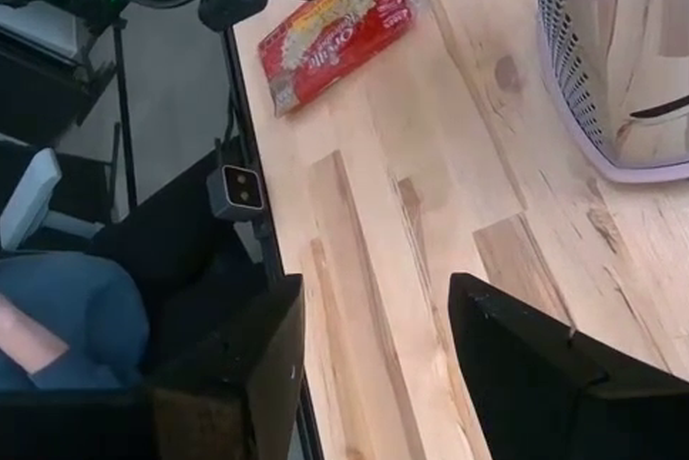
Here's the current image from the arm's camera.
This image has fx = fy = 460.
Ignoring left-right and up-down, how far ahead of the fingers along the gripper's pointing direction is the grater?
6.6 cm
Give me the side offset to the grater, measured from the fingertips.
right 9.5 cm
The grater: how far above or below the gripper axis, as the wrist camera sees it?
up 6.0 cm
